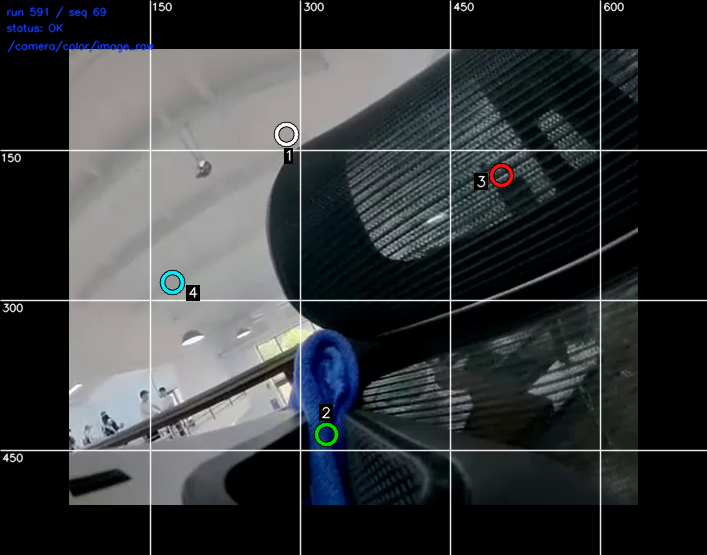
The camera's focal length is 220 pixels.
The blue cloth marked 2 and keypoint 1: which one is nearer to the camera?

The blue cloth marked 2

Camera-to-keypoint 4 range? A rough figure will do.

About 3.8 metres

